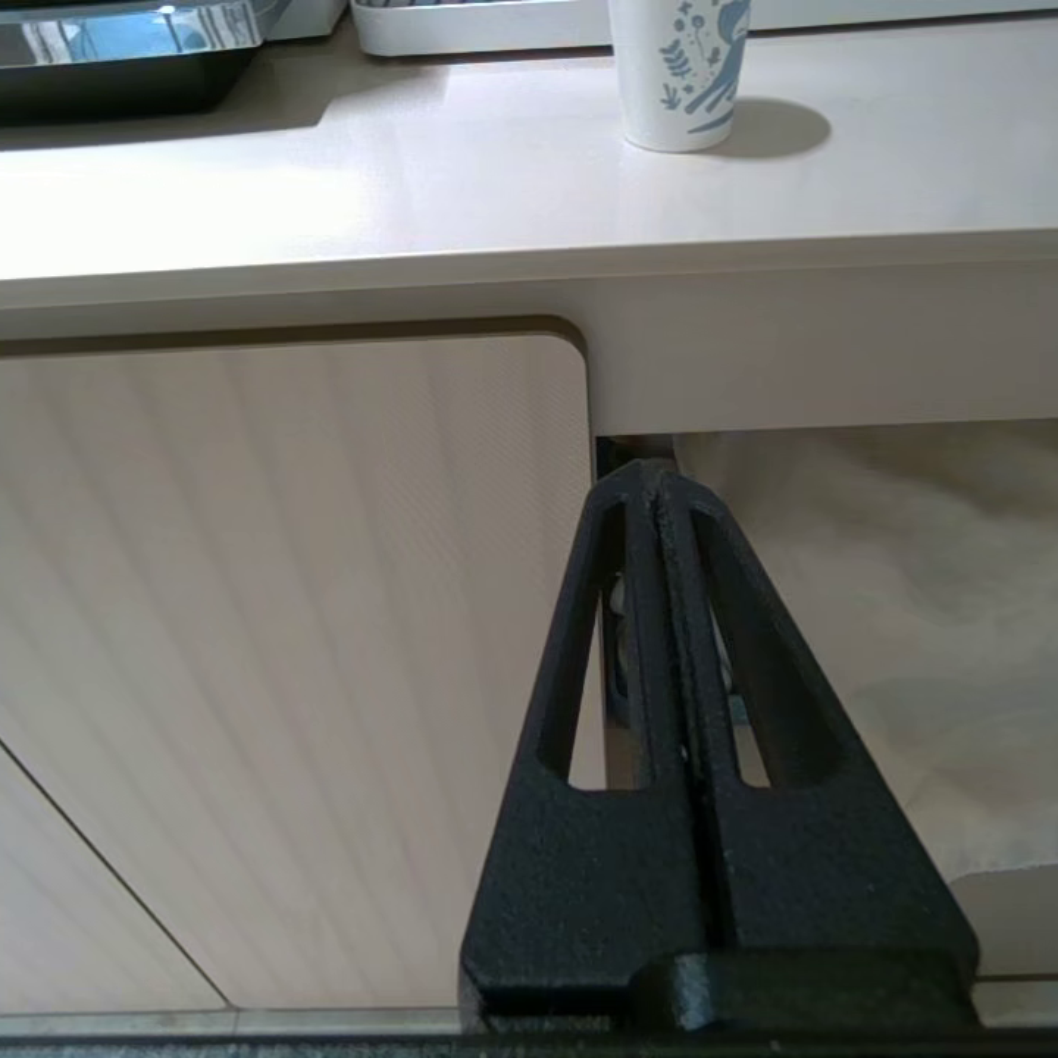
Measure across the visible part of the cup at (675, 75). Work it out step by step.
Real size: about 5.3 cm
Edge pixels: (619, 75), (738, 75)
Apparent size = 738 - 619 = 119 px
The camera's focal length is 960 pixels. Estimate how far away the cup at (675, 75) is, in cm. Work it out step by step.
Distance = focal length * real size / apparent size = 960 * 5.3 / 119 = 42.8 cm
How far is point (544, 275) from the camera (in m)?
0.399
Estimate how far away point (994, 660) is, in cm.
72.4
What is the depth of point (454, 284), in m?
0.401
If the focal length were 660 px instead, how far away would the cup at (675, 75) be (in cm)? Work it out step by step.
Distance = focal length * real size / apparent size = 660 * 5.3 / 119 = 29.4 cm
